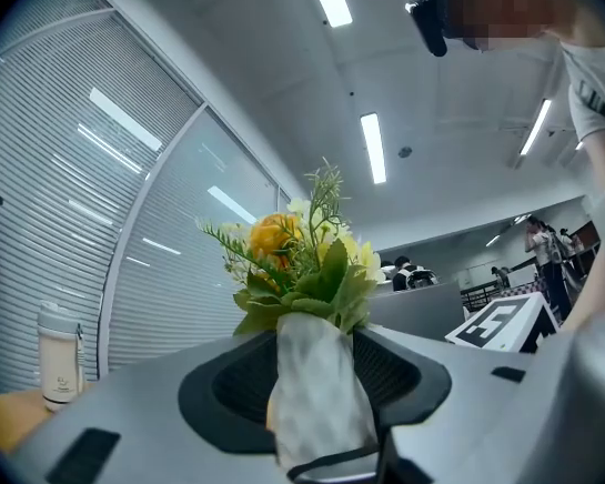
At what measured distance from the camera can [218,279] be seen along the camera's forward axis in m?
0.884

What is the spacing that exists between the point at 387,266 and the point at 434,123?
148.23 inches

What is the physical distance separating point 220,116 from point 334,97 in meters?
1.799

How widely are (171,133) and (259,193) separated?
86.9 cm

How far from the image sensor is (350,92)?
1.910m

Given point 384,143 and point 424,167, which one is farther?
point 424,167

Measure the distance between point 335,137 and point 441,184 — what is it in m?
2.809

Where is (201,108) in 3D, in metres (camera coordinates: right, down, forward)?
(-0.754, -0.984, 0.942)

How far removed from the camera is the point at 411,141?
2.547 m

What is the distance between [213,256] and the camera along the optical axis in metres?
0.893

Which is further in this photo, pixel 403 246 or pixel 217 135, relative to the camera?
pixel 403 246

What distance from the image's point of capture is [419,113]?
2065 millimetres

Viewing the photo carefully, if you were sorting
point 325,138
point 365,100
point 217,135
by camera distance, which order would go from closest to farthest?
point 217,135 < point 365,100 < point 325,138

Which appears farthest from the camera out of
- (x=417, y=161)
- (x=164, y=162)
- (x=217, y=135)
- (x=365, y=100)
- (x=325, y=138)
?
(x=417, y=161)

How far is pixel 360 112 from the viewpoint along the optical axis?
2179mm

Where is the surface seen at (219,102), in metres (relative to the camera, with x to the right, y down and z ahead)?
(-0.742, -1.219, 1.141)

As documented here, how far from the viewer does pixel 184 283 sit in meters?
0.695

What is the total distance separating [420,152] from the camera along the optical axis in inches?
107.57

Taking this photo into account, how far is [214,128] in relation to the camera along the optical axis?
42.65 inches

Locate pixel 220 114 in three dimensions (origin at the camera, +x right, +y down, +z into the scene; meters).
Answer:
(-0.682, -1.039, 1.110)

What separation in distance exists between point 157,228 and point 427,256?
7.674 meters

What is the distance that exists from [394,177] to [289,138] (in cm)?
243.1

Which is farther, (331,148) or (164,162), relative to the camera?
(331,148)
